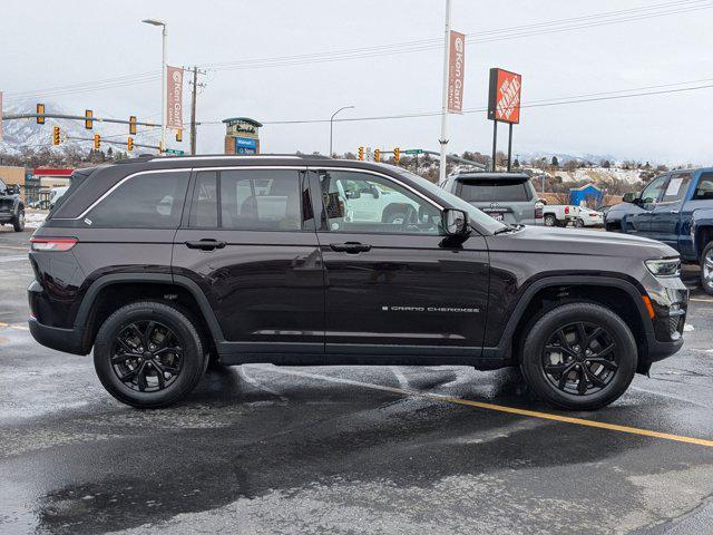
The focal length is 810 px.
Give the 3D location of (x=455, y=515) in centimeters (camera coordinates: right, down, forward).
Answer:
(49, 123, 402)

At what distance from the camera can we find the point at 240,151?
60.6 metres

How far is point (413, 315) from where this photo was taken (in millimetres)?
5895

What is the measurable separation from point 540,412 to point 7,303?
8.89m

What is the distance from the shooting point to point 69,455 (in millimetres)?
4984

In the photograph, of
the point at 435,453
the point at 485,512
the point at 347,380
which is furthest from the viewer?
the point at 347,380

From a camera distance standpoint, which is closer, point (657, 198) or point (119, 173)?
point (119, 173)

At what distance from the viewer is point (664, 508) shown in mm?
4121

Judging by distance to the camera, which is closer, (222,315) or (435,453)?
(435,453)

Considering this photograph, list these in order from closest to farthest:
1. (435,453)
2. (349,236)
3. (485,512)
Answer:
(485,512) → (435,453) → (349,236)

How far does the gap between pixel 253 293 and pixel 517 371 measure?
9.41 feet

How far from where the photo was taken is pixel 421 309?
5.89 metres

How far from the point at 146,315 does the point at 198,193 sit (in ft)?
3.28

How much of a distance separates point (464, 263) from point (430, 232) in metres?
0.34

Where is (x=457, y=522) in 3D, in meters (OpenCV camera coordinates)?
(0.49, 1.24, 3.94)

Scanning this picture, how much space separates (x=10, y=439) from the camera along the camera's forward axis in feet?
17.4

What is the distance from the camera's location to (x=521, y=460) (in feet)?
16.0

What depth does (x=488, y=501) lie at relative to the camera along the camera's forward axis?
4215 mm

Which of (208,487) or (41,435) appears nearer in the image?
(208,487)

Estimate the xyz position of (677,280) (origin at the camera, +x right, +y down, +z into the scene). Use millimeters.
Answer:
(2452, 98, 6172)

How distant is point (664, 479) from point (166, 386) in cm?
355

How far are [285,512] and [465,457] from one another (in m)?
1.35

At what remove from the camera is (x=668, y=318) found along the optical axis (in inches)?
235
